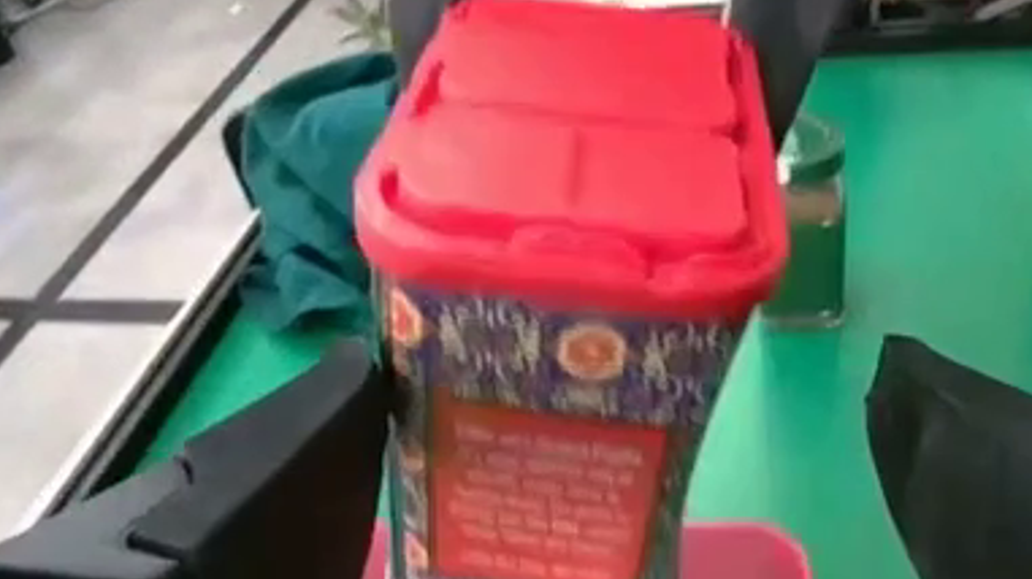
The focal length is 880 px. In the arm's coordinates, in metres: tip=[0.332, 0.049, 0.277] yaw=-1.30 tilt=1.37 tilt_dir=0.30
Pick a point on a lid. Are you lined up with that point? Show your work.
Lid: at (754, 239)
Spot straight below the gripper: (624, 387)
Error right in the image ≈ 0.016 m
Error up in the image ≈ -0.005 m (measured in the arm's xy plane; from this camera angle, the point appears above the landing spot)
Image right, in the arm's axes = (cos(yaw), sin(yaw)) = (cos(-1.30), sin(-1.30)) = (0.267, -0.964)
Image up, in the arm's axes = (-sin(yaw), cos(yaw)) = (0.964, 0.267)
Move = error right · image right + error up · image up = 0.016 · (0.267, -0.964) + (-0.005) · (0.964, 0.267) = (-0.001, -0.017) m
Goal = tip + move = (0.332, 0.049) + (-0.001, -0.017) = (0.331, 0.032) m
Length of the move = √((-0.001)² + (-0.017)²) = 0.017 m
Lined up (within 0.02 m)? 0.017 < 0.02, so yes
